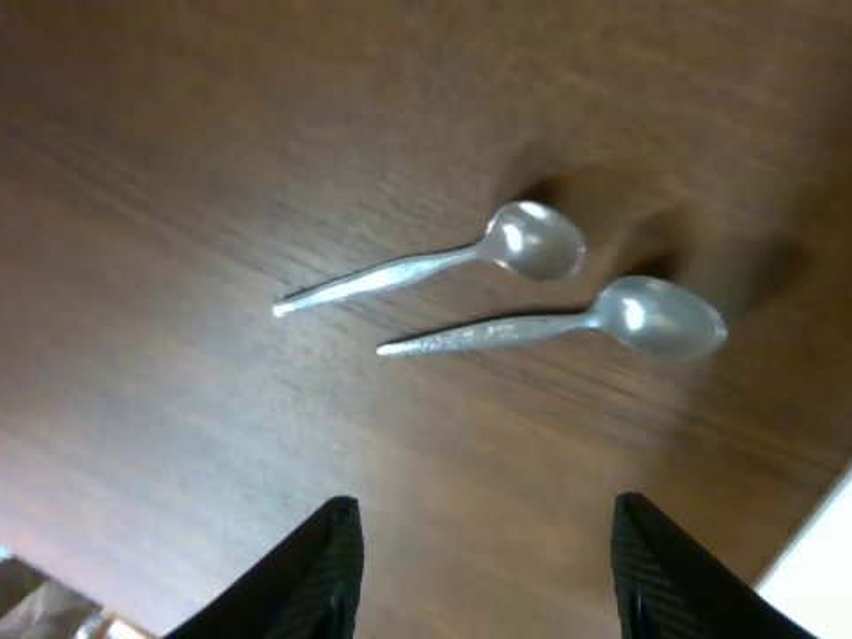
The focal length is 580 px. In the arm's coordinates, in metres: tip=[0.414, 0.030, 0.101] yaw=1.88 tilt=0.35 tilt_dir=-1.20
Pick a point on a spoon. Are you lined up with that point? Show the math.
Spoon: pixel (531, 242)
Where the gripper would land: (604, 281)
Gap right in the picture ≈ -0.025 m
Gap up in the picture ≈ 0.010 m
Picture right, in the arm's axes = (cos(yaw), sin(yaw)) = (cos(1.88), sin(1.88)) = (-0.304, 0.953)
Picture up, in the arm's axes = (-sin(yaw), cos(yaw)) = (-0.953, -0.304)
Move = gap right × picture right + gap up × picture up = -0.025 × (-0.304, 0.953) + 0.010 × (-0.953, -0.304) = (-0.002, -0.027) m
Target = tip + move = (0.414, 0.030) + (-0.002, -0.027) = (0.412, 0.003) m
Distance to move = √((-0.002)² + (-0.027)²) = 0.027 m
Lined up (within 0.02 m)? 0.027 ≥ 0.02, so no
